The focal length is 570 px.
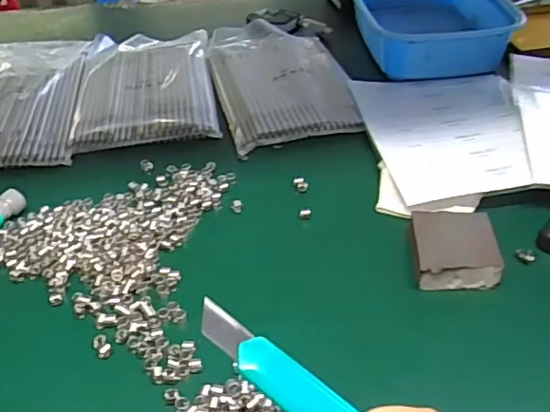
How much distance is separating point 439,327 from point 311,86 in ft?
1.345

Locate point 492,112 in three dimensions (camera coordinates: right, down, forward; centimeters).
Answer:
(26.7, -11.5, 71.2)

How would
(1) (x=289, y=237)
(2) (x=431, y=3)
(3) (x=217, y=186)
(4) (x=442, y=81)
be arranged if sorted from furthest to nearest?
1. (2) (x=431, y=3)
2. (4) (x=442, y=81)
3. (3) (x=217, y=186)
4. (1) (x=289, y=237)

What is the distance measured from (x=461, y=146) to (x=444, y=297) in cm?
21.8

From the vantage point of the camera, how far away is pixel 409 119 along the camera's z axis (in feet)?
2.342

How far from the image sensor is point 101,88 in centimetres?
80.8

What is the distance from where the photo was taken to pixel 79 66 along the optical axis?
87.1cm

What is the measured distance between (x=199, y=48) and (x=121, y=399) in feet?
2.038

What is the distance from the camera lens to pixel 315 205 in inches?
23.89

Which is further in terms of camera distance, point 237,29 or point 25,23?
point 25,23

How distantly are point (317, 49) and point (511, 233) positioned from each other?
46.6 centimetres

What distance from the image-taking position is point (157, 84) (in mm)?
808

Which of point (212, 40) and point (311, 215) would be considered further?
point (212, 40)

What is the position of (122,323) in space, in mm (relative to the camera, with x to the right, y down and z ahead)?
(-129, 99, 475)

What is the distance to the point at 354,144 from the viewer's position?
2.253ft

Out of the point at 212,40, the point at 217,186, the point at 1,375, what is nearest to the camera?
the point at 1,375

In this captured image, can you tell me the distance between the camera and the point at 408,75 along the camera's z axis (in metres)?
0.810

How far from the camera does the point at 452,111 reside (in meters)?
0.724

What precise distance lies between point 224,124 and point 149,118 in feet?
0.328

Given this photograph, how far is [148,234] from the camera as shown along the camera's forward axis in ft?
1.834

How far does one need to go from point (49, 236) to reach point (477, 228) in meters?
0.414

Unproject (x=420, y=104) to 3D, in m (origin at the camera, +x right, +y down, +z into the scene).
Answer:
(0.188, -0.131, 0.748)

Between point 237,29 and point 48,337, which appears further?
point 237,29
